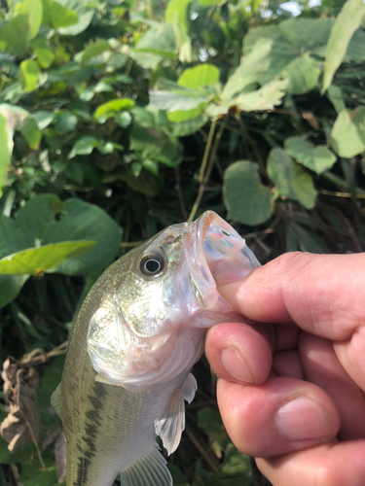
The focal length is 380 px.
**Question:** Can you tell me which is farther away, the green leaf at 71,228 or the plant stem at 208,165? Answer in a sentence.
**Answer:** Looking at the green leaf at 71,228 and the plant stem at 208,165, the one further back is the plant stem.

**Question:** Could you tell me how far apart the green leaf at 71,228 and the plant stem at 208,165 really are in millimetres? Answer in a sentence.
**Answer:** The straight-line distance between the green leaf at 71,228 and the plant stem at 208,165 is 150 mm.

